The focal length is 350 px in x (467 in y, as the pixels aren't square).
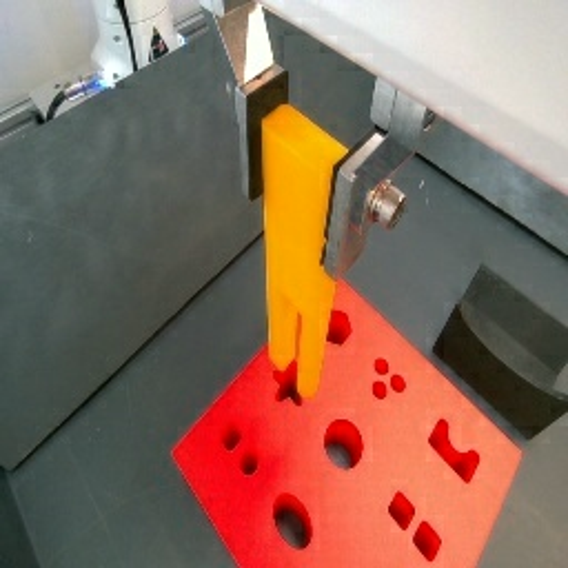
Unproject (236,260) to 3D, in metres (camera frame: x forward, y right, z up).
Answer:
(0.474, -0.056, 0.026)

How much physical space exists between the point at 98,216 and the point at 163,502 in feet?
0.776

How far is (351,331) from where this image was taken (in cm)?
36.7

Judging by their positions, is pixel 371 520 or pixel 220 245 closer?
pixel 371 520

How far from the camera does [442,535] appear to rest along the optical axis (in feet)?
0.913

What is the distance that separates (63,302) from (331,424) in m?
0.292

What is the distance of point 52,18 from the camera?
0.609 m

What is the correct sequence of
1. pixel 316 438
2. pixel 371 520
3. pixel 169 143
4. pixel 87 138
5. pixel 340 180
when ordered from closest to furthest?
pixel 340 180 → pixel 371 520 → pixel 316 438 → pixel 87 138 → pixel 169 143

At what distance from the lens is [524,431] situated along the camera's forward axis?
36.1 cm

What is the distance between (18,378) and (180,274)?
0.598ft

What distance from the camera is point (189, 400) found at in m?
0.383

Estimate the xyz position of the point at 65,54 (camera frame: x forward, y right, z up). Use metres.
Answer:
(0.646, -0.398, 0.327)

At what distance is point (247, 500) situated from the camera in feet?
0.957

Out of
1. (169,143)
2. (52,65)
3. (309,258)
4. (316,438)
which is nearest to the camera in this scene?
(309,258)

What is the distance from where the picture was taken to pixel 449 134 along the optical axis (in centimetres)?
52.9

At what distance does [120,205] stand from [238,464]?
251 millimetres

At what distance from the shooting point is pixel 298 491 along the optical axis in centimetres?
29.5

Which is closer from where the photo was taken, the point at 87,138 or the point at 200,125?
the point at 87,138

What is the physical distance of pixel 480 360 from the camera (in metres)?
0.363

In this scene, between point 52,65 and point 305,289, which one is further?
point 52,65

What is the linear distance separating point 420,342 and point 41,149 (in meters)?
0.443

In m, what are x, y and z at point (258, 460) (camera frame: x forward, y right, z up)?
(0.308, -0.017, -0.116)

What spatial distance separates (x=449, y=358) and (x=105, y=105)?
1.434ft
